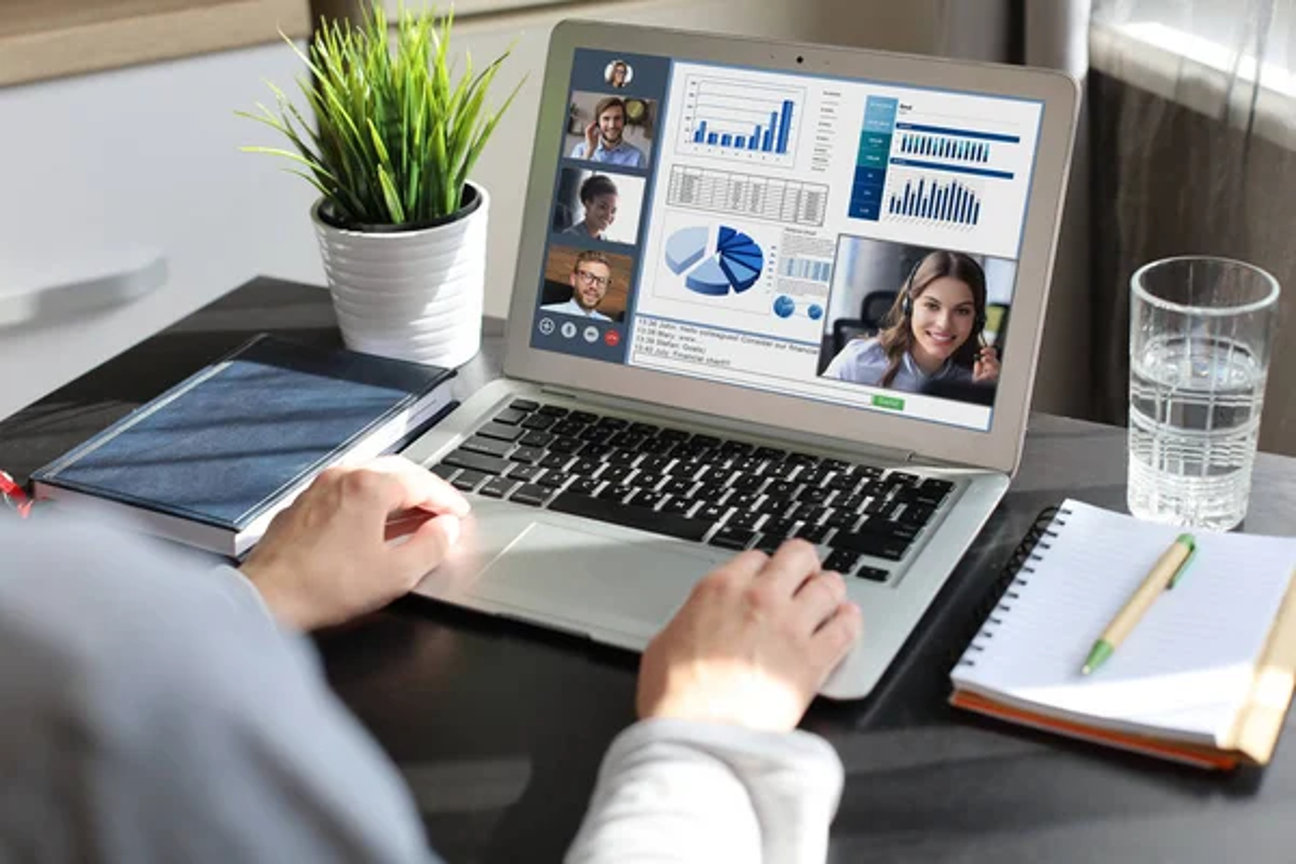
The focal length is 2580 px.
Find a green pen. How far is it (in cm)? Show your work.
Pixel: (1143, 599)
Edges: (1083, 672), (1193, 538)
Span in the image = √((1193 − 1083)² + (672 − 538)²) = 173 px
True span ≈ 8.7 cm
Depth = focal length × true span / span in the image = 2580 × 8.7 / 173 = 129.7 cm
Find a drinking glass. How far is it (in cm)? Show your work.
Pixel: (1197, 387)
Edges: (1186, 525), (1208, 258)
Span in the image = √((1208 − 1186)² + (525 − 258)²) = 268 px
True span ≈ 14.4 cm
Depth = focal length × true span / span in the image = 2580 × 14.4 / 268 = 138.6 cm
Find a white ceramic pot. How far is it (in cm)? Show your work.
Pixel: (409, 286)
Edges: (325, 273), (482, 294)
Span in the image = √((482 − 325)² + (294 − 273)²) = 158 px
True span ≈ 9.8 cm
Depth = focal length × true span / span in the image = 2580 × 9.8 / 158 = 160.0 cm
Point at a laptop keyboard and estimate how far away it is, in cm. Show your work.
Pixel: (696, 487)
Edges: (446, 456), (929, 521)
Span in the image = √((929 − 446)² + (521 − 456)²) = 487 px
True span ≈ 27.0 cm
Depth = focal length × true span / span in the image = 2580 × 27.0 / 487 = 143.0 cm
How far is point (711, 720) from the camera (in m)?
1.185
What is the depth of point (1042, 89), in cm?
139.7
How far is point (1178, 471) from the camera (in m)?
1.386
